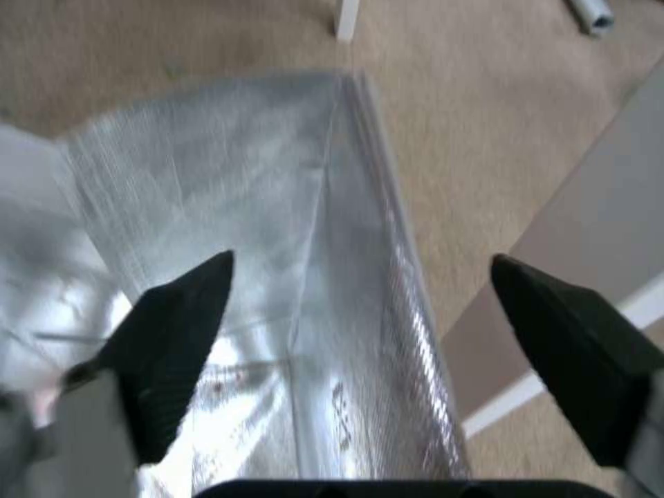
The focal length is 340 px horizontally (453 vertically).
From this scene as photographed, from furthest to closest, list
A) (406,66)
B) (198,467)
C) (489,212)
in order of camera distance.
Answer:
(406,66) → (489,212) → (198,467)

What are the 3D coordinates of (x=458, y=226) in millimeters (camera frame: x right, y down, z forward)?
(164, -22, 440)

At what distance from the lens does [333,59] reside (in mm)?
562

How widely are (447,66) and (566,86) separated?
0.246m

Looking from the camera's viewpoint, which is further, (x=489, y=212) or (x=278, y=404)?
(x=489, y=212)

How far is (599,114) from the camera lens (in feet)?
2.062

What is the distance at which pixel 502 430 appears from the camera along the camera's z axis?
1.108 ft

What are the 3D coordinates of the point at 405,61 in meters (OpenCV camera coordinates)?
(0.127, -0.244, 0.583)

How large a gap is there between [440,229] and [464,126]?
17.6cm

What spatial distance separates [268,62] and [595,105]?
615 millimetres

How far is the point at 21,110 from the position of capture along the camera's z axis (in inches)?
16.81

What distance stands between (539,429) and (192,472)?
33.6 cm

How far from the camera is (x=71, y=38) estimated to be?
1.624 feet

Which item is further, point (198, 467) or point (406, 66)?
point (406, 66)

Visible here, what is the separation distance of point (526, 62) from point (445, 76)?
7.74 inches

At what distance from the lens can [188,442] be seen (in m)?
0.292

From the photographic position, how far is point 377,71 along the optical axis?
1.820ft

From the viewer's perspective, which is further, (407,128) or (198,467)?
(407,128)

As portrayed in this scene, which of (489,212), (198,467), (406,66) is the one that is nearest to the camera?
(198,467)

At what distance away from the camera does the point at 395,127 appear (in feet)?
1.659

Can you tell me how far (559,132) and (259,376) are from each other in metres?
0.581

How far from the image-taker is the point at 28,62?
0.461 meters

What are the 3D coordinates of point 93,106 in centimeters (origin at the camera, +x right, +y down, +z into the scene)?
(-32.3, -14.4, 45.0)
